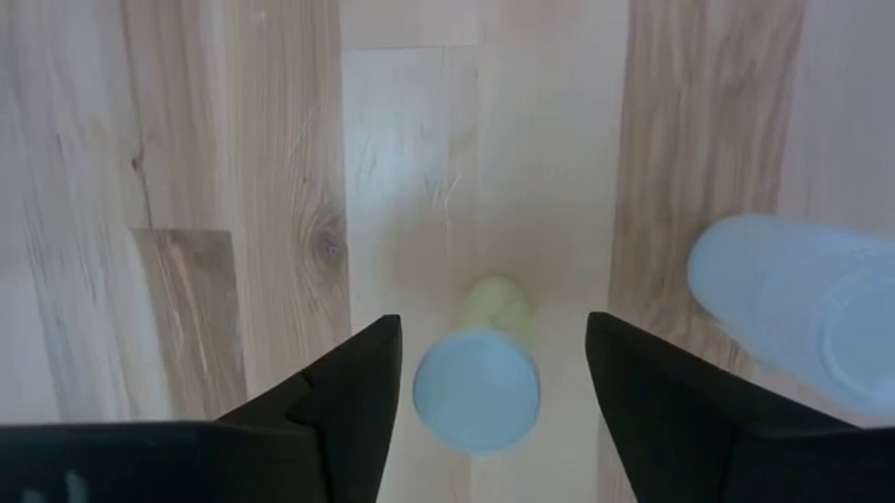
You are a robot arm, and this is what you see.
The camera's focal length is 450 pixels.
Operator: Starting from the middle of the photo, should the arm slide left or right to avoid the stubby translucent white bottle at (804, 315)?
Robot: Left
Operator: Rotating the image by a full turn, which half holds the stubby translucent white bottle at (804, 315), right or left?
Robot: Right
